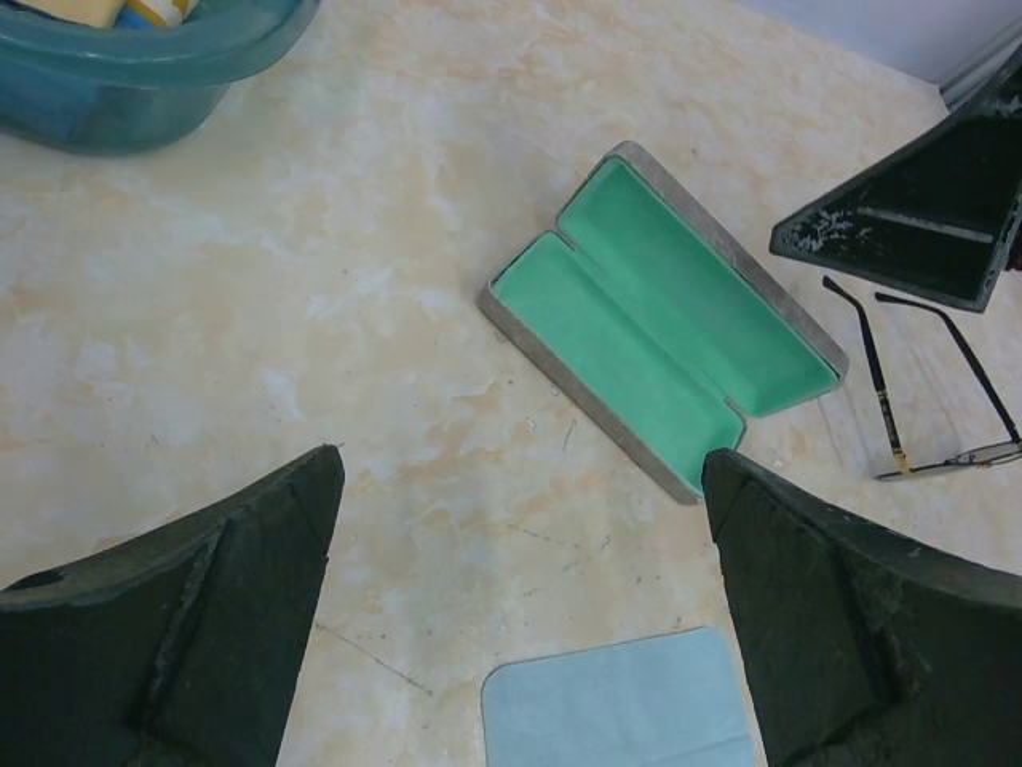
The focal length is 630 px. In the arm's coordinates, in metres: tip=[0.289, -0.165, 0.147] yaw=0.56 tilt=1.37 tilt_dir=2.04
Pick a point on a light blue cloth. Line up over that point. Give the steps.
Light blue cloth: at (655, 702)
Spot straight below the gripper: (390, 565)
Error right in the picture ~ 0.130 m
Error up in the picture ~ -0.049 m
Picture right, in the arm's axes = (cos(yaw), sin(yaw)) = (cos(0.56), sin(0.56)) = (0.847, 0.531)
Picture up, in the arm's axes = (-sin(yaw), cos(yaw)) = (-0.531, 0.847)
Move = error right * picture right + error up * picture up = 0.130 * (0.847, 0.531) + (-0.049) * (-0.531, 0.847) = (0.136, 0.028) m
Goal = tip + move = (0.289, -0.165) + (0.136, 0.028) = (0.425, -0.137) m
Length of the move = sqrt(0.136**2 + 0.028**2) = 0.139 m
Lined up already (within 0.02 m)? 0.139 >= 0.02, so no
